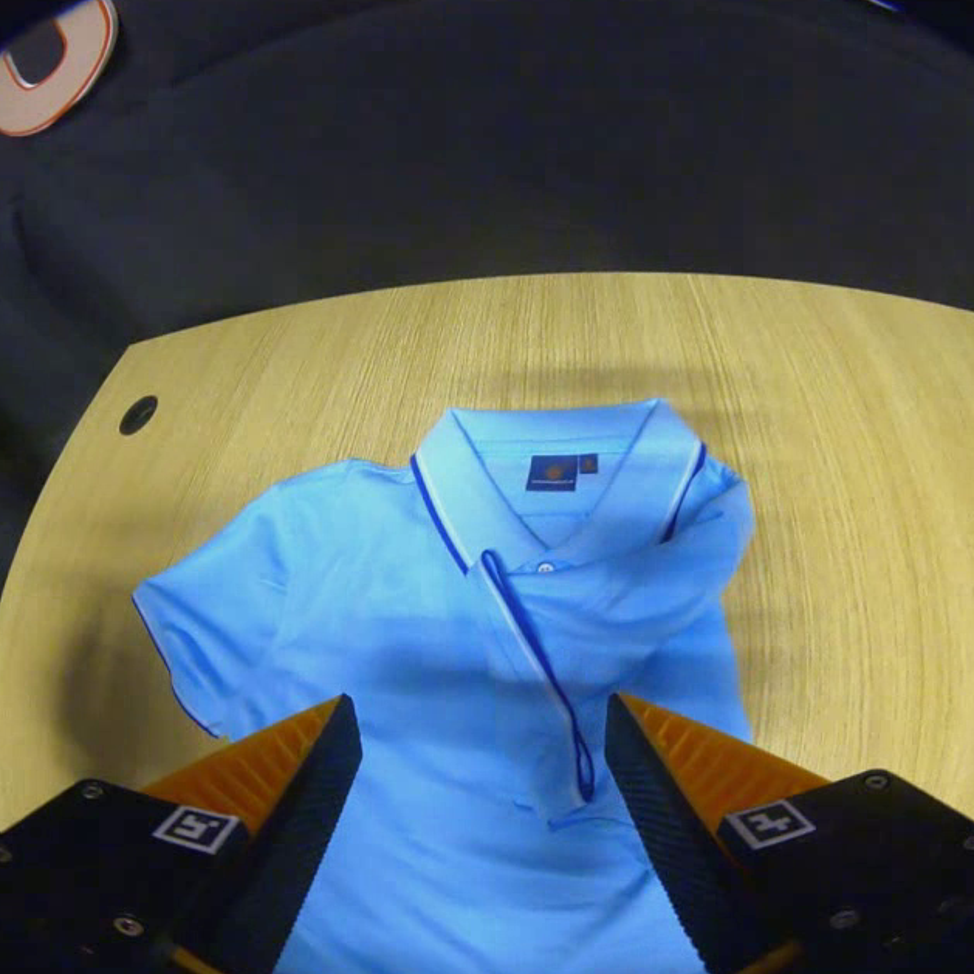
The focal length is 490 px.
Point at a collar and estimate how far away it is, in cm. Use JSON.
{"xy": [632, 521], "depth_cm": 25.9}
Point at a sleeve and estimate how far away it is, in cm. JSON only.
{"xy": [212, 598], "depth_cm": 29.1}
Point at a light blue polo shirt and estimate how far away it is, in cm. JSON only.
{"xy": [474, 587], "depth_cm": 26.1}
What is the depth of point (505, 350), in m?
0.366
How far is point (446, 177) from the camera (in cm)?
31.5
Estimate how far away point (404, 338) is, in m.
0.400
